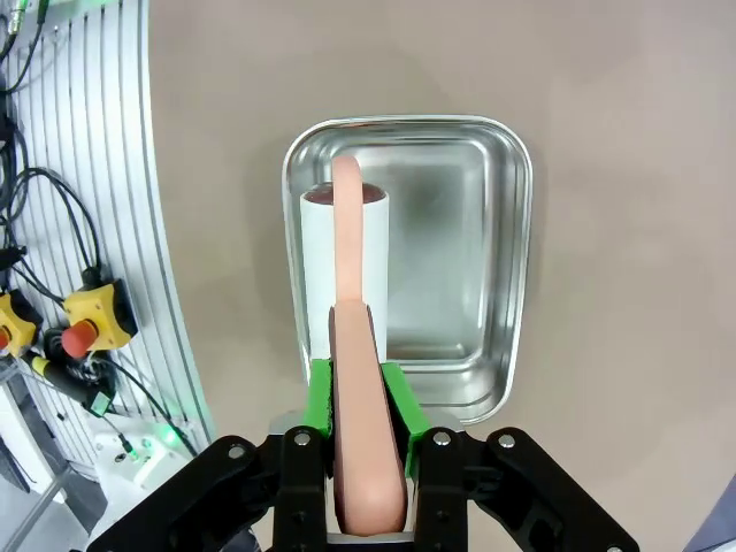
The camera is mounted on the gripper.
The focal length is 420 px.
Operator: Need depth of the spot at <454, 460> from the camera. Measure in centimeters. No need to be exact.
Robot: The estimated depth of the spot at <454, 460> from the camera is 10 centimeters.
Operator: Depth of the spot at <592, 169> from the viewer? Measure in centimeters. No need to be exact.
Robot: The estimated depth of the spot at <592, 169> from the camera is 24 centimeters.
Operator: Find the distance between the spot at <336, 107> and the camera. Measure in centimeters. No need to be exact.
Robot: Measured from the camera, the spot at <336, 107> is 25 centimeters away.
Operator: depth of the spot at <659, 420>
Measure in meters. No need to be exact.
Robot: From the lens, the spot at <659, 420> is about 0.30 meters away.
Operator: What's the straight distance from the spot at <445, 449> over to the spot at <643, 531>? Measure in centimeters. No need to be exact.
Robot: The actual distance between the spot at <445, 449> and the spot at <643, 531> is close to 48 centimeters.
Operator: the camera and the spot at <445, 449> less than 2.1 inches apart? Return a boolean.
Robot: false
